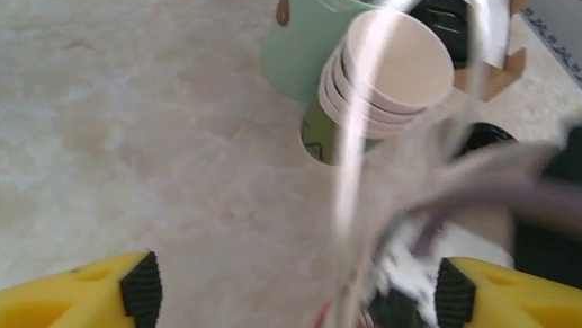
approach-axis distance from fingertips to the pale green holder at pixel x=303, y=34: 13 in
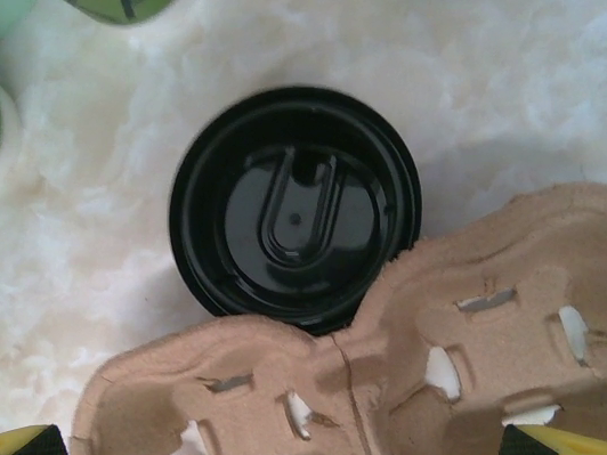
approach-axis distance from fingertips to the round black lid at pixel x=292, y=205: 4 in
